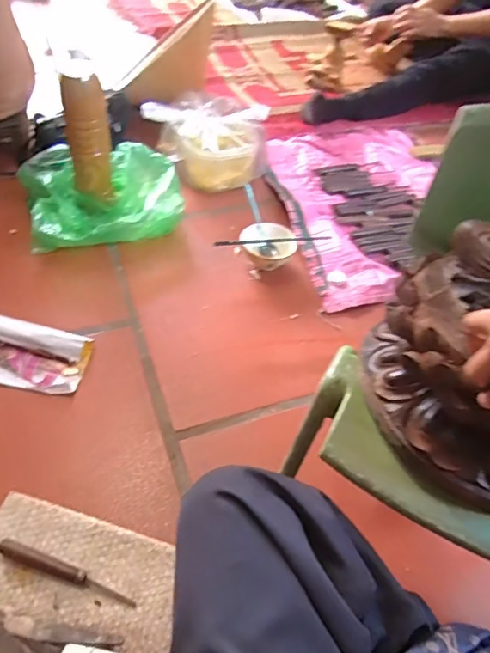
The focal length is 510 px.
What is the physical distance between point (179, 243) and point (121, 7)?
3.880 ft

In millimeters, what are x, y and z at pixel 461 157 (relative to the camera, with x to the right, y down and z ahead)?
(216, -169, 513)

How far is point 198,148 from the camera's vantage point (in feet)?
3.552

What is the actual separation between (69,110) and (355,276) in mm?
613

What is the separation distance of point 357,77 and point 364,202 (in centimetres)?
65.0

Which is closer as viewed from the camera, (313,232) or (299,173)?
(313,232)

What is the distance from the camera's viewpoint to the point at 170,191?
3.357ft

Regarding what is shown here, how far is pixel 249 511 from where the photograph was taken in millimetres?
473

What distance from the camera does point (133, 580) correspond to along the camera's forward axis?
2.090 feet

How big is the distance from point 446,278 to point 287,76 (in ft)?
4.009

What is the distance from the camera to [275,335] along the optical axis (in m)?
0.915

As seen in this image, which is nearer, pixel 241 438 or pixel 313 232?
pixel 241 438

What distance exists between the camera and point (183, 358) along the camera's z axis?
0.866m

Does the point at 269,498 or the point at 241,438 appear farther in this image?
the point at 241,438

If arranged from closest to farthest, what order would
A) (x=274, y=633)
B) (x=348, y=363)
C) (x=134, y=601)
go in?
(x=274, y=633), (x=348, y=363), (x=134, y=601)

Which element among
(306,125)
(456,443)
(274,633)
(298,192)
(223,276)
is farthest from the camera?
(306,125)

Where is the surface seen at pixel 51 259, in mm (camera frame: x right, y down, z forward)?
(-375, -129, 991)

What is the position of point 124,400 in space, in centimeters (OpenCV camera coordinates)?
(-19.0, 11.7, 80.4)

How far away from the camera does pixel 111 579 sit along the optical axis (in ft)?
2.083

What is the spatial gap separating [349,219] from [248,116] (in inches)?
12.86

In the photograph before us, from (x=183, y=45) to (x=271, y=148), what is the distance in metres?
0.297

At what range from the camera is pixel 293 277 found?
1.002 metres

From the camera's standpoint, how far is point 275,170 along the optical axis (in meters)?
1.213
